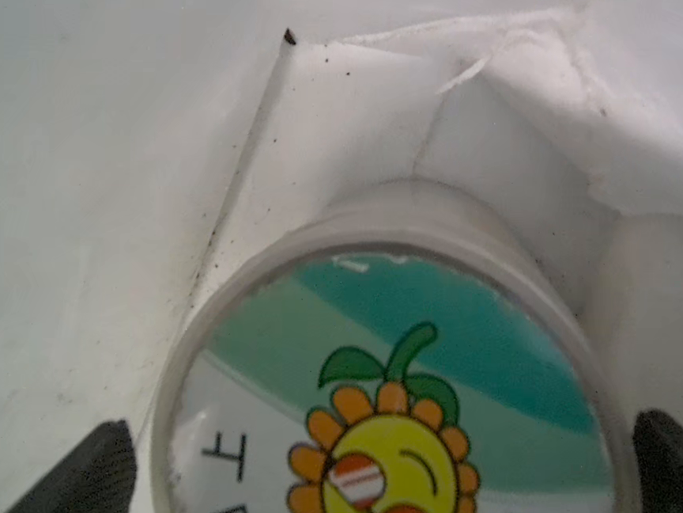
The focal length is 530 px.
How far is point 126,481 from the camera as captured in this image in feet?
0.35

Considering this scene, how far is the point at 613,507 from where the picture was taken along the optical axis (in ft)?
0.32

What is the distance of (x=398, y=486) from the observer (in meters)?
0.10

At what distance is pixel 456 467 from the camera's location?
99 mm

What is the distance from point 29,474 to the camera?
176 millimetres

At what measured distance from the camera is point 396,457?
0.10m

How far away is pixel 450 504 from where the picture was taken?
0.10 meters

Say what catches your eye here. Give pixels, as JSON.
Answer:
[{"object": "sunflower-lidded jar", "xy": [386, 330]}]

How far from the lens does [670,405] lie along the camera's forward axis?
13.3 cm
